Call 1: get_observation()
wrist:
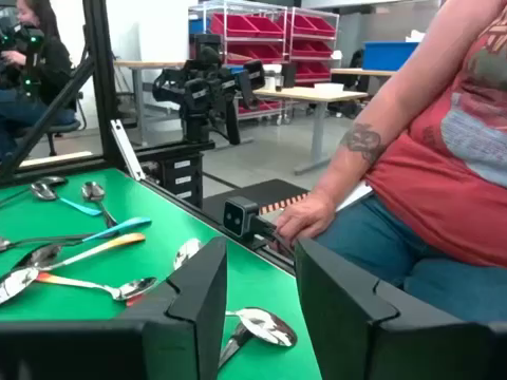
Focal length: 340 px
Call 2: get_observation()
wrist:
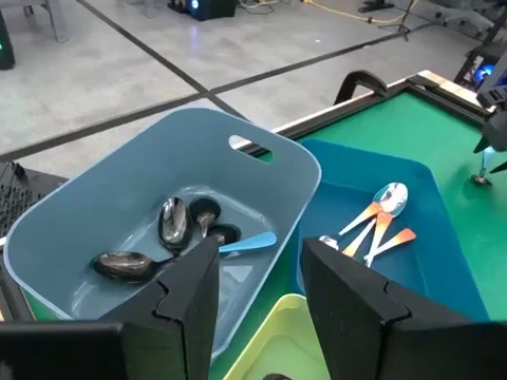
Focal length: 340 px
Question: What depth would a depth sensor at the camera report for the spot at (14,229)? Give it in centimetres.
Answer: around 23.3 cm

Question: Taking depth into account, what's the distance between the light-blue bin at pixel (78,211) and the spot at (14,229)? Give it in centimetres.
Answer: around 6.6 cm

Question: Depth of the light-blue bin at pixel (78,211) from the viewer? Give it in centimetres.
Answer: around 29.7 cm

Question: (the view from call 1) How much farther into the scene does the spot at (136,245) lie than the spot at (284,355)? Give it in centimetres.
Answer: around 15.6 cm

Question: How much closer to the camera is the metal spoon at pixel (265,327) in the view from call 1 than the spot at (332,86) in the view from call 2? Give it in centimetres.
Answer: 219.2 cm

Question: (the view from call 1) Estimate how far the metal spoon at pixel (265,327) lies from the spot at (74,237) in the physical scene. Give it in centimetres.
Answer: around 29.5 cm

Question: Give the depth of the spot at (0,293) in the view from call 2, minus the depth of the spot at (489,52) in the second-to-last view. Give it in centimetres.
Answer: -15.4 cm

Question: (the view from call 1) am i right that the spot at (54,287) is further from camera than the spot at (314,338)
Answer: yep

